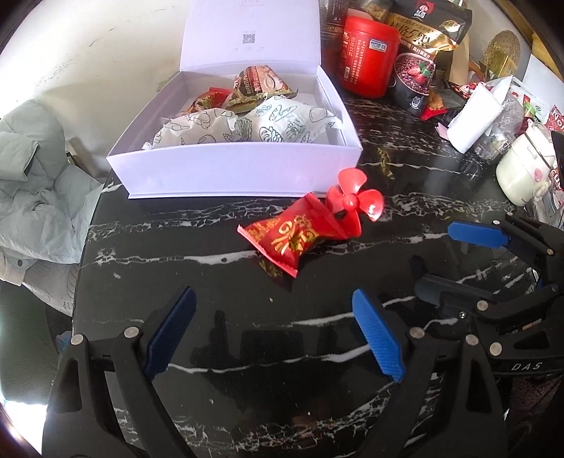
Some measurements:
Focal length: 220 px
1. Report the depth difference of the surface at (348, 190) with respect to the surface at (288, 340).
3.1 cm
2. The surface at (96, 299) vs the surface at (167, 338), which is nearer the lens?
the surface at (167, 338)
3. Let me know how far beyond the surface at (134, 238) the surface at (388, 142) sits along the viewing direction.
8.1 cm
